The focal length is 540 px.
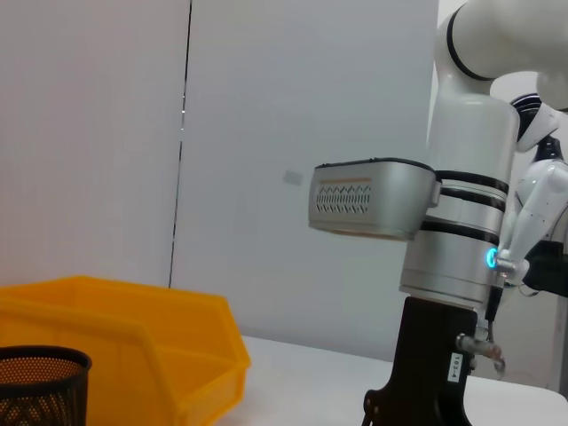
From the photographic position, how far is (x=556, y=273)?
63.01 inches

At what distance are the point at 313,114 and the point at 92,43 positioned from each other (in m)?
0.341

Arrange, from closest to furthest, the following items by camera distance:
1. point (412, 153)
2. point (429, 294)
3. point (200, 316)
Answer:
point (429, 294)
point (200, 316)
point (412, 153)

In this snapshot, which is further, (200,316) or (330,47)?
(330,47)

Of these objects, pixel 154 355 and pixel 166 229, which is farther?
pixel 166 229

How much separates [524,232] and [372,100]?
3.309 ft

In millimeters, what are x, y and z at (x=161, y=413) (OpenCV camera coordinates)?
(-88, 150, 414)

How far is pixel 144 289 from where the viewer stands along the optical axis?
0.570 meters

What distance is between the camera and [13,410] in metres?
0.324

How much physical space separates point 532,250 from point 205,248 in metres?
1.188

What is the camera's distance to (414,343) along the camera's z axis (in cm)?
41.9

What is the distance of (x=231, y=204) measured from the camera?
2.892 feet

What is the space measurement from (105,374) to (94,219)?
1.012 feet

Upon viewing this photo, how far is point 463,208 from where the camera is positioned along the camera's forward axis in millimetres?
412

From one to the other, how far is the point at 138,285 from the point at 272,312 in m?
0.338

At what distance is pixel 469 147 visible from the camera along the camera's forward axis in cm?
42.2

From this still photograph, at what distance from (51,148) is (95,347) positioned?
0.278 meters

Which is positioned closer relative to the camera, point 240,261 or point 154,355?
point 154,355

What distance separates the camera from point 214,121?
2.908 ft

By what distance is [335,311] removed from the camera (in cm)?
84.7

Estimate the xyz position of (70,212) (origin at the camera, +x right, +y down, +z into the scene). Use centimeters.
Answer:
(-25.0, -0.3, 65.6)

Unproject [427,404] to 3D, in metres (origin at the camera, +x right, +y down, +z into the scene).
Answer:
(0.111, 0.141, 0.406)

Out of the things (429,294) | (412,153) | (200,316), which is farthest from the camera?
(412,153)
